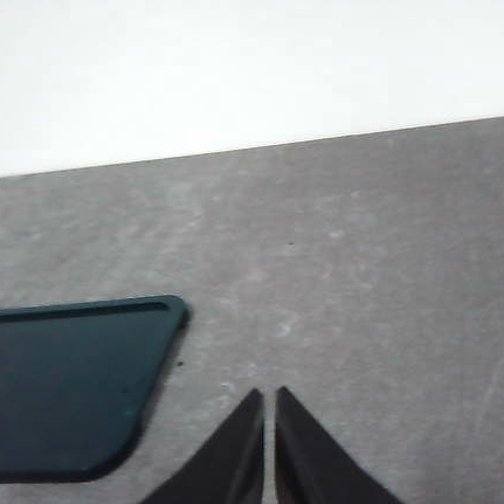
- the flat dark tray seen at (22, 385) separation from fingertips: 11.0 inches
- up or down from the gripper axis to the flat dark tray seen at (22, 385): down
